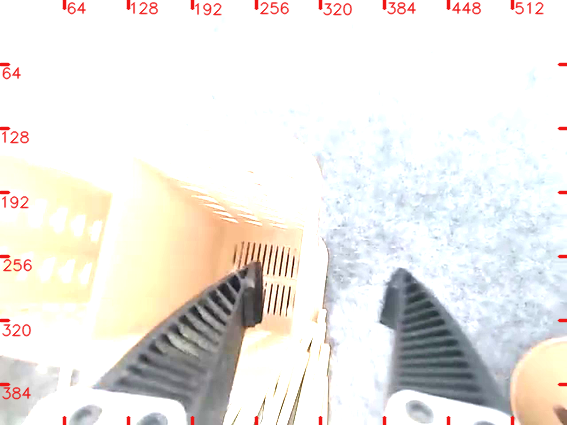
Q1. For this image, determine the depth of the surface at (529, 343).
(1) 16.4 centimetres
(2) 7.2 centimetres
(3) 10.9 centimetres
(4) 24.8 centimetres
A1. 4

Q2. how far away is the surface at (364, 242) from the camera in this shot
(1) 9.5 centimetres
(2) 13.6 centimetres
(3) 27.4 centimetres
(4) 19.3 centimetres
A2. 3

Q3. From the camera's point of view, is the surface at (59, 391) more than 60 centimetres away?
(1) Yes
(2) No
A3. 2

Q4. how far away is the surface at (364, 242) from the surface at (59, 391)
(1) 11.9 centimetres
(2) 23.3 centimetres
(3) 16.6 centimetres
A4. 2

